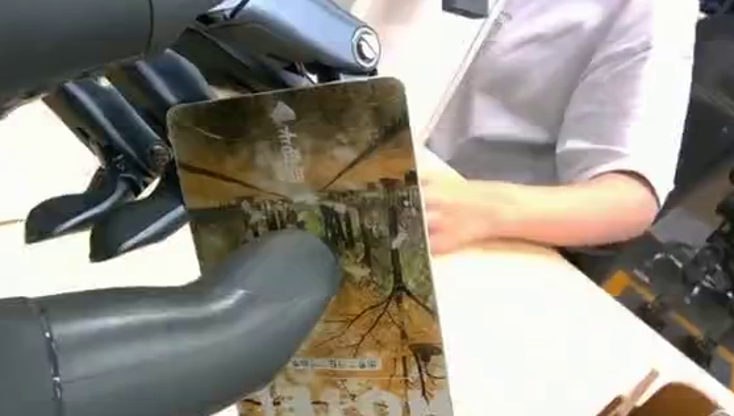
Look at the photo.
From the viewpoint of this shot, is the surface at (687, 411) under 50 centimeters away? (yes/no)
yes
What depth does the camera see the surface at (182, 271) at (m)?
0.323 meters
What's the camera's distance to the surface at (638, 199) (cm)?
55.3 centimeters
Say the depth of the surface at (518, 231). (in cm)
51.5 centimeters
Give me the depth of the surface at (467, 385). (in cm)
36.6 centimeters
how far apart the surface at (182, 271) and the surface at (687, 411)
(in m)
0.251 meters
